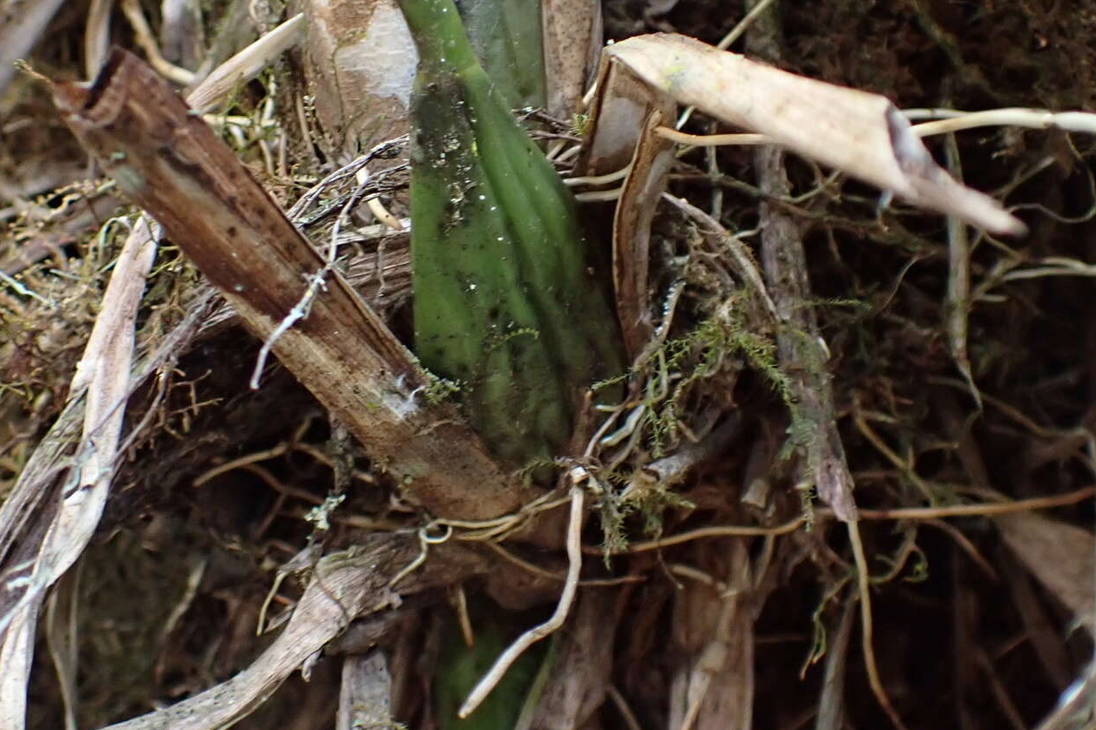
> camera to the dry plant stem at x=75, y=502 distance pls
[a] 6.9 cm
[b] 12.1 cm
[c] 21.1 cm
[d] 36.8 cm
[c]
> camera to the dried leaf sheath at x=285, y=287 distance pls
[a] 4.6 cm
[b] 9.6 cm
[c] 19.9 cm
[c]
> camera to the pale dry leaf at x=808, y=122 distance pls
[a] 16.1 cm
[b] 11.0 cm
[a]
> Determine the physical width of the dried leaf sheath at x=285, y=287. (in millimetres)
12 mm.
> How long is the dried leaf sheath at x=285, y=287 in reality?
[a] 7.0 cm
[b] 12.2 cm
[a]
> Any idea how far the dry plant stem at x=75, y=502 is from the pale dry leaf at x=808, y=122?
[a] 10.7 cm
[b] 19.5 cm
[a]
